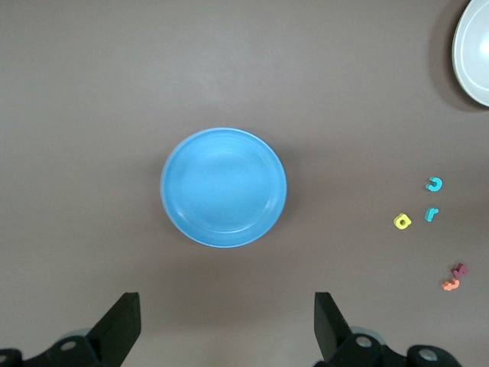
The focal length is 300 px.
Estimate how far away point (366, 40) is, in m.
0.452
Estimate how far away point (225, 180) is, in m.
0.488
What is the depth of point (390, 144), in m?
0.494
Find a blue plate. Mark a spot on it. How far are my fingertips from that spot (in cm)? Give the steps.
Where the fingertips would meet: pixel (228, 298), depth ~ 16.4 cm
Blue plate: pixel (223, 187), depth ~ 49.1 cm
Forward = object depth - fingertip depth = 49.1 - 16.4 = 32.7 cm
Right of the fingertips ~ -2.8 cm
Down from the fingertips ~ -6.1 cm
Total distance = sqrt(forward**2 + right**2 + down**2) = sqrt(32.7**2 + (-2.8)**2 + (-6.1)**2) = 33.4 cm
